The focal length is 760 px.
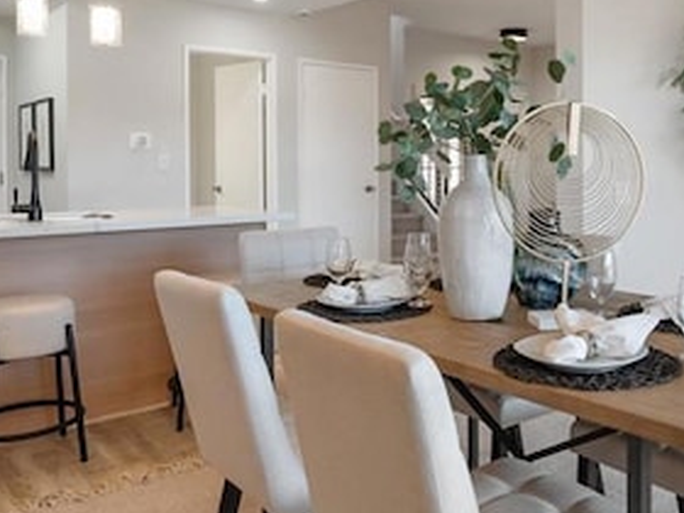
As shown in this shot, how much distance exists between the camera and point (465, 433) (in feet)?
9.63

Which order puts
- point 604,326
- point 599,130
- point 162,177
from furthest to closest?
1. point 162,177
2. point 599,130
3. point 604,326

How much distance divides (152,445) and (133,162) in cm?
267

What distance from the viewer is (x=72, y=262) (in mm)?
3473

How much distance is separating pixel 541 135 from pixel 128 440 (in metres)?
2.26

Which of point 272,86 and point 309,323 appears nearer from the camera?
point 309,323

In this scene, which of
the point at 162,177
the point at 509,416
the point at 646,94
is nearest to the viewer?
the point at 509,416

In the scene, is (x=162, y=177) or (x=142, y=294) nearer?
(x=142, y=294)

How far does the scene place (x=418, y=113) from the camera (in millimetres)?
1816

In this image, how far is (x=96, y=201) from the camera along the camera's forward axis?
5.34 meters

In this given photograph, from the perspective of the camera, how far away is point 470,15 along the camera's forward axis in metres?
6.29

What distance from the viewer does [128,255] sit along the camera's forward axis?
11.8 feet

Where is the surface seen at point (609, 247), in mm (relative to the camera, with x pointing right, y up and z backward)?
(626, 20, -1702)

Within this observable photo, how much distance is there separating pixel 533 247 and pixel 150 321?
229 centimetres

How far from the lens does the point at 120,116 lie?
5.33m

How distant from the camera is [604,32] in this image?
3.40 m

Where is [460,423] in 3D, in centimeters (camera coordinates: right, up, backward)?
(47, -64, -296)

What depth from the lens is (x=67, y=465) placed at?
308cm

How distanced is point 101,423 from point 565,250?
2.42m

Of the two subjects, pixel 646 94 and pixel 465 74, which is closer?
pixel 465 74

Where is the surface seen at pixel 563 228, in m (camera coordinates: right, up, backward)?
(0.57, 0.07, -1.88)

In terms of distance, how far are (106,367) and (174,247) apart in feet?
1.95

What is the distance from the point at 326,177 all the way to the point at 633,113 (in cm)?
314
